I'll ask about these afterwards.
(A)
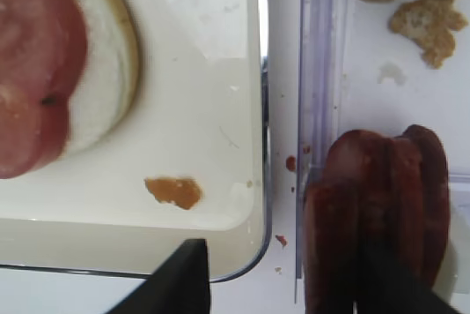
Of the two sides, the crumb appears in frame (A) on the right.
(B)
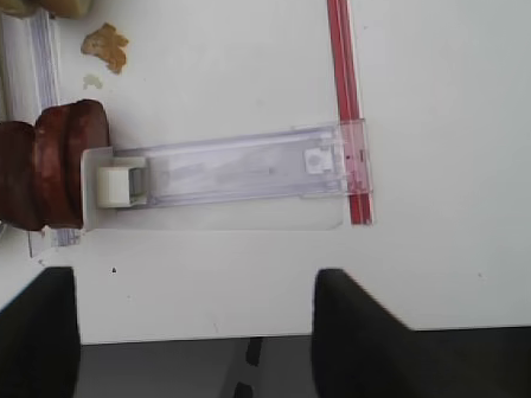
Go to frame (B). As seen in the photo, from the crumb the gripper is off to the right.
